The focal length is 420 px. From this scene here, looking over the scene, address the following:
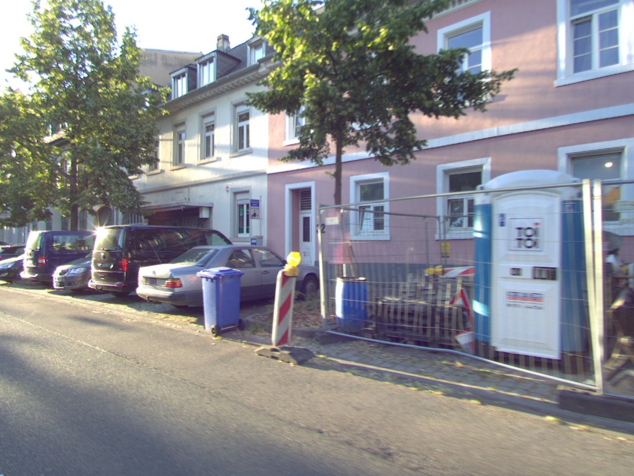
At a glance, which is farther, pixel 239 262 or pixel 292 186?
pixel 292 186

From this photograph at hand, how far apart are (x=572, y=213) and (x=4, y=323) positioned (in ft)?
31.1

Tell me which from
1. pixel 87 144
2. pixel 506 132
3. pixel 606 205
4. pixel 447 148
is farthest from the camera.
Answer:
pixel 87 144

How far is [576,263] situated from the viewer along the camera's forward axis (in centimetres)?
488

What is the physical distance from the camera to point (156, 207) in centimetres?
2141

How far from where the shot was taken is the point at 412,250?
41.2 ft

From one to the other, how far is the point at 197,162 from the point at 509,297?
16.6 metres

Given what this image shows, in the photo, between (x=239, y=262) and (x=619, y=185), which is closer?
(x=619, y=185)

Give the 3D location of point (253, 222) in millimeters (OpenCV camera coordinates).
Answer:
(-2602, -615, 16817)

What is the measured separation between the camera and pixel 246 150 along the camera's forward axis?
56.6 feet

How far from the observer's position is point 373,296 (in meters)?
11.5

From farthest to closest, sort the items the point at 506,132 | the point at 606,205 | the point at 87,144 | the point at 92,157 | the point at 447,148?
the point at 87,144 → the point at 92,157 → the point at 447,148 → the point at 506,132 → the point at 606,205

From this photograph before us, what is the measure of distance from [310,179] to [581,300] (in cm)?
1100

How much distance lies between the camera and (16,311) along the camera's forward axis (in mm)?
9145

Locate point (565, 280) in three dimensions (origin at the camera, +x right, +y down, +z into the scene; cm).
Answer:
(283, 47, 494)

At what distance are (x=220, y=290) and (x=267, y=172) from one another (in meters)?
10.2

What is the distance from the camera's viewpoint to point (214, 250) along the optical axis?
341 inches

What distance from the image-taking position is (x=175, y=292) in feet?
25.4

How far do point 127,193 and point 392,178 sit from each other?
32.0 feet

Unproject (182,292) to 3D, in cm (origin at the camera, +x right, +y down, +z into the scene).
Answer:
(-258, 102, 782)

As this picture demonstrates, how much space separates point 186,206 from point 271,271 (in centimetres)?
966

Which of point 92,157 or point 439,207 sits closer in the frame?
point 439,207

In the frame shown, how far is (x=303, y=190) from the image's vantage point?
52.6 ft
